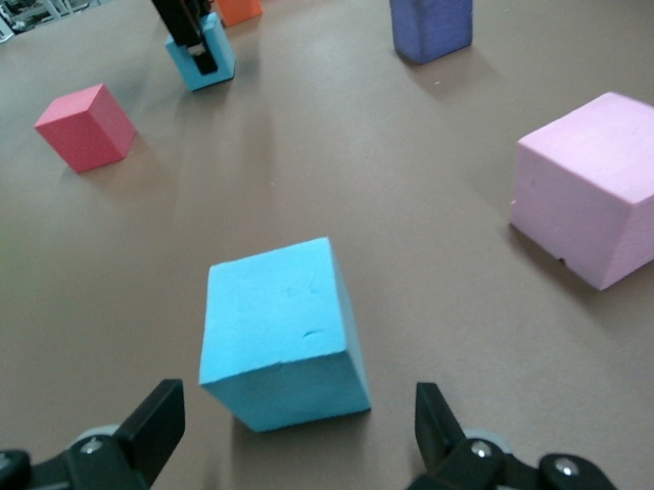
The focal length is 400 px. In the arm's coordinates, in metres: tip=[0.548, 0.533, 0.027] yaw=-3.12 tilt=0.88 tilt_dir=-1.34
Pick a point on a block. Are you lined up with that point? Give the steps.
Block: at (282, 359)
Going straight down, the gripper lands at: (303, 390)
Error right in the picture ≈ -0.002 m
Error up in the picture ≈ 0.003 m
Picture right, in the arm's axes = (cos(yaw), sin(yaw)) = (cos(-3.12), sin(-3.12)) = (-1.000, -0.022)
Picture up, in the arm's axes = (-sin(yaw), cos(yaw)) = (0.022, -1.000)
Move = error right × picture right + error up × picture up = -0.002 × (-1.000, -0.022) + 0.003 × (0.022, -1.000) = (0.002, -0.003) m
New position = tip + move = (0.548, 0.533) + (0.002, -0.003) = (0.550, 0.530) m
Distance to move = √(0.002² + (-0.003)²) = 0.004 m
Lined up (within 0.02 m)? 0.004 < 0.02, so yes
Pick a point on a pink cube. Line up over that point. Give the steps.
Pink cube: at (85, 125)
Going straight down, the gripper lands at: (303, 390)
Error right in the picture ≈ -0.235 m
Error up in the picture ≈ 0.293 m
Picture right, in the arm's axes = (cos(yaw), sin(yaw)) = (cos(-3.12), sin(-3.12)) = (-1.000, -0.022)
Picture up, in the arm's axes = (-sin(yaw), cos(yaw)) = (0.022, -1.000)
Move = error right × picture right + error up × picture up = -0.235 × (-1.000, -0.022) + 0.293 × (0.022, -1.000) = (0.241, -0.288) m
New position = tip + move = (0.548, 0.533) + (0.241, -0.288) = (0.789, 0.245) m
Distance to move = √(0.241² + (-0.288)²) = 0.376 m
Lined up before moving (within 0.02 m)? 0.376 ≥ 0.02, so no
